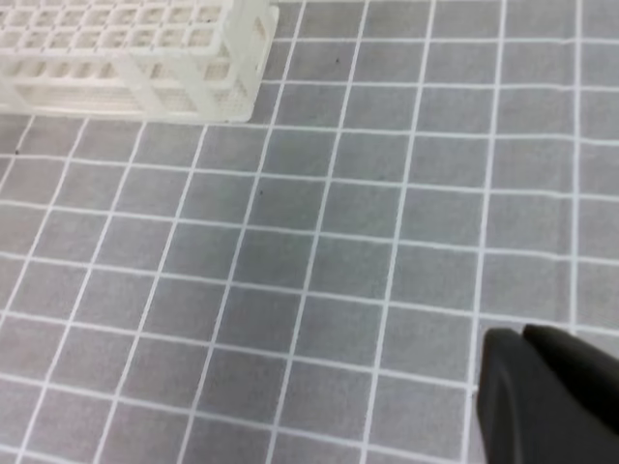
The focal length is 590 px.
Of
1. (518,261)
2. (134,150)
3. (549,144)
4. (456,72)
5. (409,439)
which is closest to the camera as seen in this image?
(409,439)

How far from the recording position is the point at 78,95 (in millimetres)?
420

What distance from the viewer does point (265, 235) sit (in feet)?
1.174

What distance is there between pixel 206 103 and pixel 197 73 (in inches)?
1.17

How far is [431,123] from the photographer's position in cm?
36.7

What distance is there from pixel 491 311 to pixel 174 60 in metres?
0.231

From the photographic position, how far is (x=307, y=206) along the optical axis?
0.360 metres

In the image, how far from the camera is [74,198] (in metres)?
0.402

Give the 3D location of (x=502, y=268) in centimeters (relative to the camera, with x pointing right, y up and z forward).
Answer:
(10.9, -1.1, 31.8)

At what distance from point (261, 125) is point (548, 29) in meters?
0.194

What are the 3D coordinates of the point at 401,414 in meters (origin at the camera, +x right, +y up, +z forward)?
(0.051, -0.083, 0.296)

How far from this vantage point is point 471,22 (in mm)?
395

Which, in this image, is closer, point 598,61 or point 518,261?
point 518,261

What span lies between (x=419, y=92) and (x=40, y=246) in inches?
10.52

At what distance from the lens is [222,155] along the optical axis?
0.391m

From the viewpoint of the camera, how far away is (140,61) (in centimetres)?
36.1

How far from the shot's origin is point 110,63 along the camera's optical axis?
15.55 inches

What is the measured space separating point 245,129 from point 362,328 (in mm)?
162

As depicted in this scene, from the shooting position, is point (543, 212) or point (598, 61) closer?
point (543, 212)

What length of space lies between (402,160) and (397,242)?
0.055m

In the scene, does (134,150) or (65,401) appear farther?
(134,150)

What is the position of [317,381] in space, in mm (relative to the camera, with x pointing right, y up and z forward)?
(10, -71, 312)

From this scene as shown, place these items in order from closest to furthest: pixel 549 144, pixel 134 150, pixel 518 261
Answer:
pixel 518 261 → pixel 549 144 → pixel 134 150
